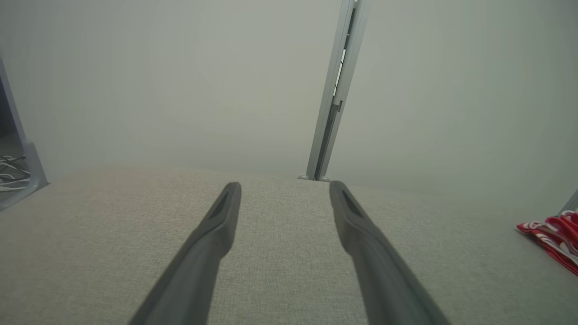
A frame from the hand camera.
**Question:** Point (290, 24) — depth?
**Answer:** The depth is 0.571 meters.

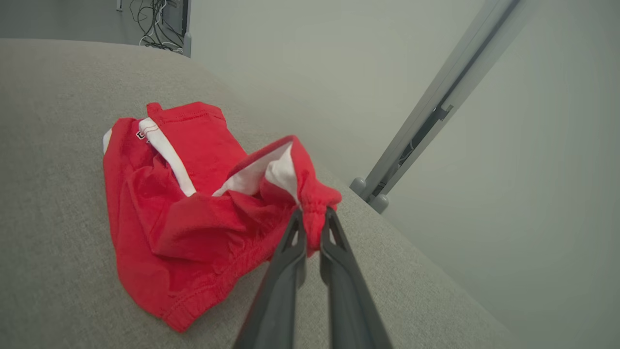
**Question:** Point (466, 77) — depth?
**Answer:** The depth is 0.451 meters.

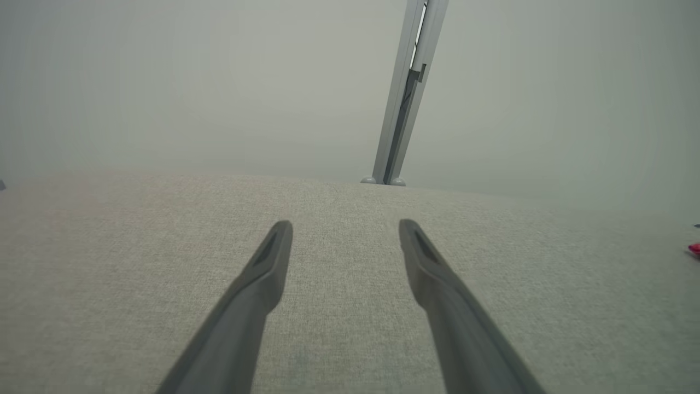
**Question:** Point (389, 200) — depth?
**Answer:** The depth is 0.330 meters.

